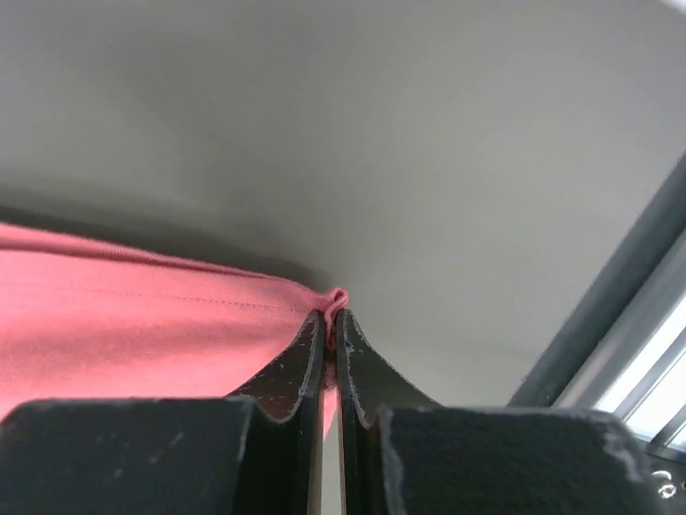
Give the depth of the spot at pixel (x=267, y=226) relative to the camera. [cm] 14.8 centimetres
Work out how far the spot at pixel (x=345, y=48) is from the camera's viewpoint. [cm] 12.7 centimetres
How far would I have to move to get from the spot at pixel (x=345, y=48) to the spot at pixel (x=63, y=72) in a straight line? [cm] 8.5 centimetres
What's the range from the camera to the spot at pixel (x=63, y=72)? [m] 0.125 metres
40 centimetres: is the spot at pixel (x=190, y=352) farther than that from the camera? No
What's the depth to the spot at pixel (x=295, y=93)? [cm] 13.1 centimetres
